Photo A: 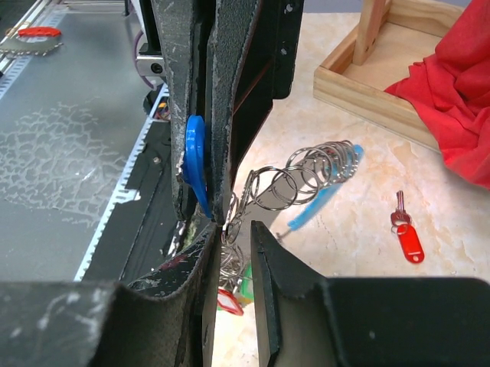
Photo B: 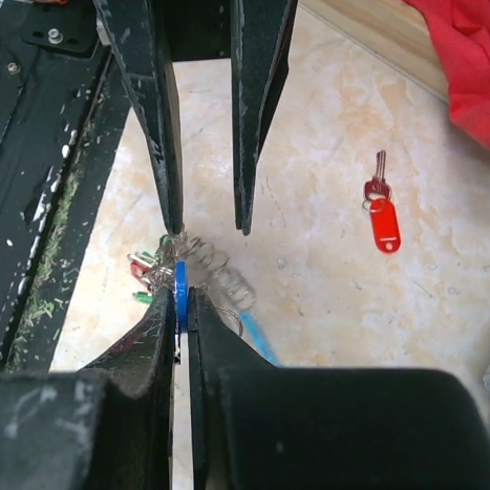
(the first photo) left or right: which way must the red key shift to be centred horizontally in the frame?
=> left
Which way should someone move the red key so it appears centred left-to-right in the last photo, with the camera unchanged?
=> left
